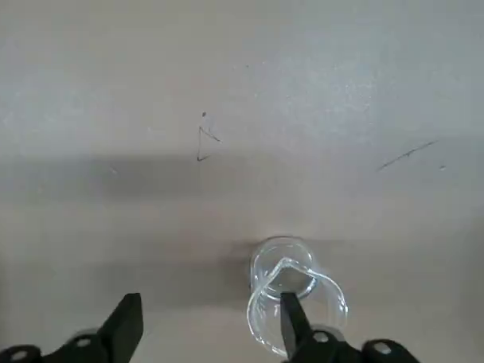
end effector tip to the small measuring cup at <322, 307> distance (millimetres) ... 99
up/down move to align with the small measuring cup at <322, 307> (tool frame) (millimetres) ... 33 down
